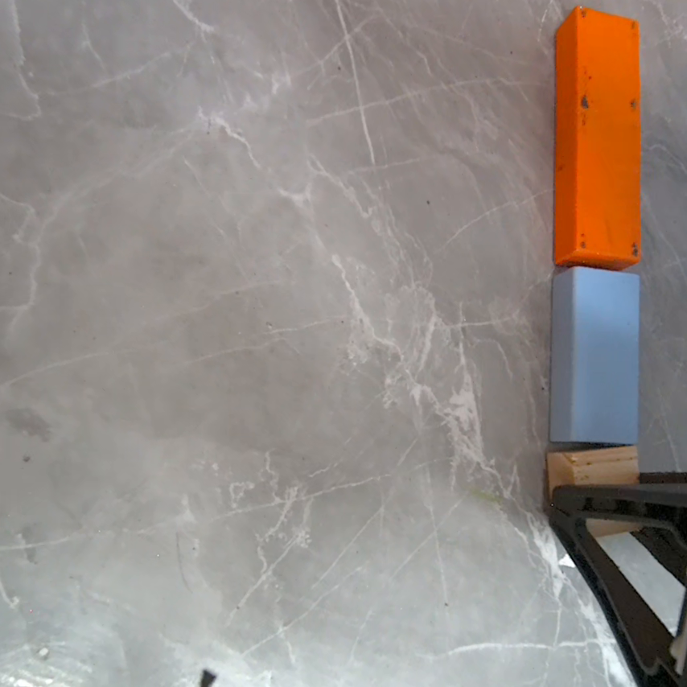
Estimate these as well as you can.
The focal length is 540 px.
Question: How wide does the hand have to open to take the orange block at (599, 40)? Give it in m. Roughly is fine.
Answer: 0.03

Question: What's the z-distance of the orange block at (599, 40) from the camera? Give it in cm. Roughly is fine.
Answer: 20

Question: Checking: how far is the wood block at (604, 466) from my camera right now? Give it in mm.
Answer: 196

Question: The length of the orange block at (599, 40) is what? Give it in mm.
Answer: 91

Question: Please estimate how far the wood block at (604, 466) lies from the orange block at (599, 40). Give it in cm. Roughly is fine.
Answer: 15

